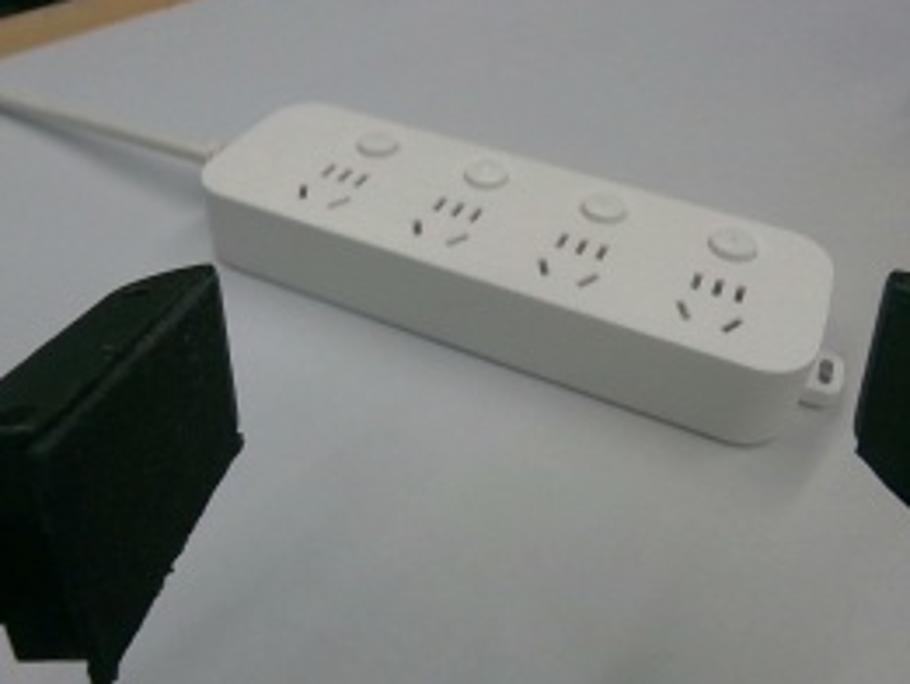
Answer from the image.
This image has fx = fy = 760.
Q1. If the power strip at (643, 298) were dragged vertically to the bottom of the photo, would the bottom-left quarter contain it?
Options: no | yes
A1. no

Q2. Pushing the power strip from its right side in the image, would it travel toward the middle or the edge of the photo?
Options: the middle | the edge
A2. the middle

